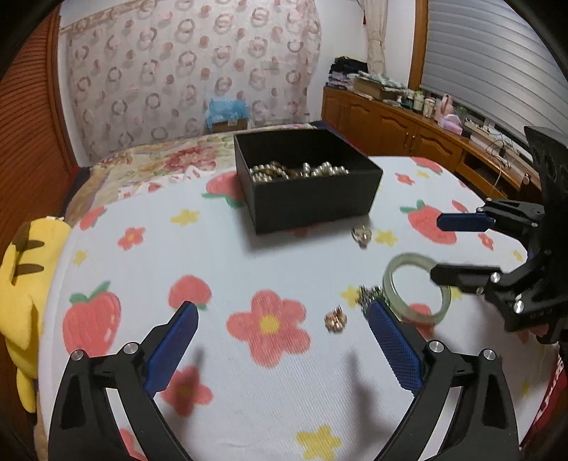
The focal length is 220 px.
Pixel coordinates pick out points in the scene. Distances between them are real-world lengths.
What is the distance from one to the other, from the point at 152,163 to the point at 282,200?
1.069 meters

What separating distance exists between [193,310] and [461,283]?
0.164 meters

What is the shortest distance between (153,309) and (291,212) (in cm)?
14.4

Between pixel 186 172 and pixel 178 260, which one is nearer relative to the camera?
pixel 178 260

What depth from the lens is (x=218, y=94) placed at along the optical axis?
1.553 meters

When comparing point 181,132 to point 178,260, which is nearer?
point 178,260

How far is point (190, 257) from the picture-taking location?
0.594 ft

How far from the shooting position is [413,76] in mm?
1221

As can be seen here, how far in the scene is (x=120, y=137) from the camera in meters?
1.373

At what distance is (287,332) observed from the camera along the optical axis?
140 millimetres

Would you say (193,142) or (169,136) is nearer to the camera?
(193,142)

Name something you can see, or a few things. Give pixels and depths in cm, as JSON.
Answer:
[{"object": "black rectangular cardboard box", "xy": [309, 199], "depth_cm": 18.7}, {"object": "floral quilt", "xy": [160, 160], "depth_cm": 95.1}, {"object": "wooden cabinet", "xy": [398, 128], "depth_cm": 124.4}, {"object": "circle-patterned curtain", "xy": [192, 67], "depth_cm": 126.9}]

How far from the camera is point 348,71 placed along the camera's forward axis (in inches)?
59.69

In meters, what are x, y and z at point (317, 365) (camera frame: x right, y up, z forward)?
(0.022, -0.081, 0.124)

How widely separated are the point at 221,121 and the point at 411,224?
180.0 centimetres

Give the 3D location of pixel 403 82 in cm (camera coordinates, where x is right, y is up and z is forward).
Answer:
(106.9, 142.1, 134.1)

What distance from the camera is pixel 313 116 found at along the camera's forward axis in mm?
2011

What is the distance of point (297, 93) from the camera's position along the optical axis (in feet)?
5.698
